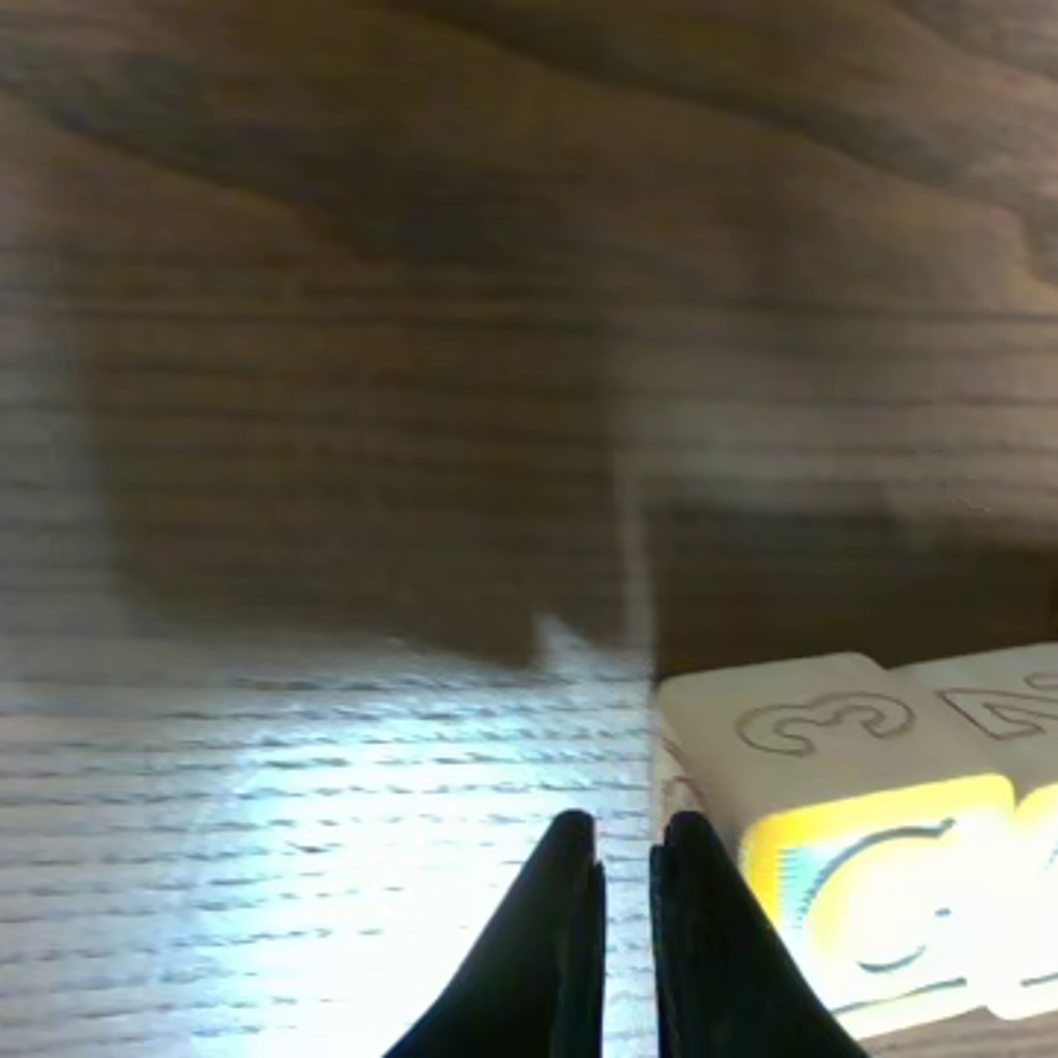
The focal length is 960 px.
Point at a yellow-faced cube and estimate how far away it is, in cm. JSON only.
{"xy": [859, 794], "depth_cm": 9.1}
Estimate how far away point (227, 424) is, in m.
0.096
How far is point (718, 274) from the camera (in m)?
0.104
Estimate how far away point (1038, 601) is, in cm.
12.7
